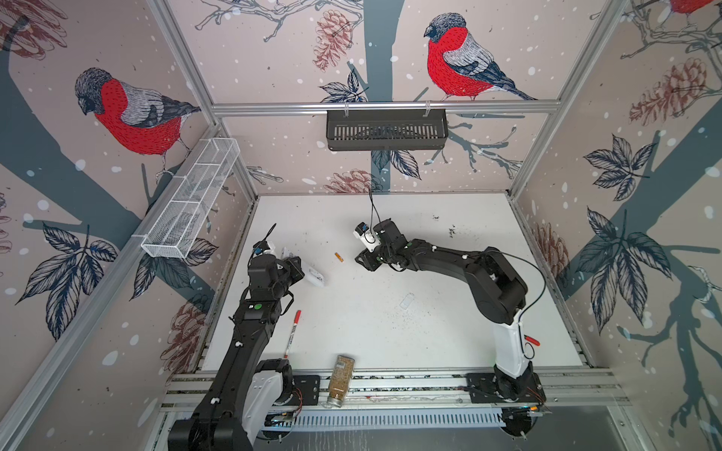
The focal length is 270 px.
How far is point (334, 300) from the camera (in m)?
0.926
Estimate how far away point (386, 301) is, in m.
0.917
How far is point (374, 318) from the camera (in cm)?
88.8
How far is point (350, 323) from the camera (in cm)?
87.1
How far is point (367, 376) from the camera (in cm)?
78.3
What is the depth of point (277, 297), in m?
0.633
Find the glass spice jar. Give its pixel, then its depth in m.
(341, 377), 0.728 m
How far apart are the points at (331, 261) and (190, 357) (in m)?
0.528
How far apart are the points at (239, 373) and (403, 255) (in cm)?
43.5
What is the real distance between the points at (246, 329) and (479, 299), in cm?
46.9
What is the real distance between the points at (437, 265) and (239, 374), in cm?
44.8
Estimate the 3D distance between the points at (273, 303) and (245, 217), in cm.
75.8
